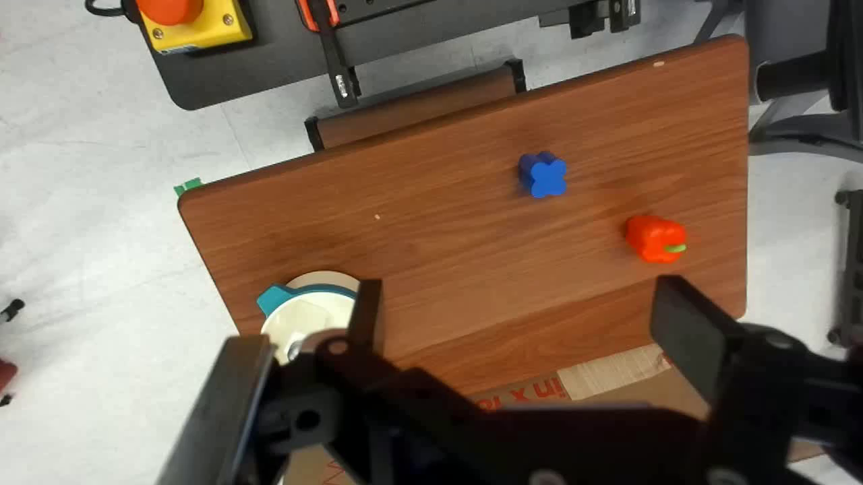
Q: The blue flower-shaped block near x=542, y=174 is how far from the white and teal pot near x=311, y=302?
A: The estimated distance from the blue flower-shaped block near x=542, y=174 to the white and teal pot near x=311, y=302 is 26.4 centimetres.
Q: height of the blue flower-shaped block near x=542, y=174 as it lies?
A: In this pose, the height of the blue flower-shaped block near x=542, y=174 is 4.8 centimetres.
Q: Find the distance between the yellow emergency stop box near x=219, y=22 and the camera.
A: The distance between the lens and the yellow emergency stop box near x=219, y=22 is 42.3 centimetres.
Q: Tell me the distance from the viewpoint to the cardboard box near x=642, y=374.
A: The distance between the camera and the cardboard box near x=642, y=374 comes out to 64.9 centimetres.
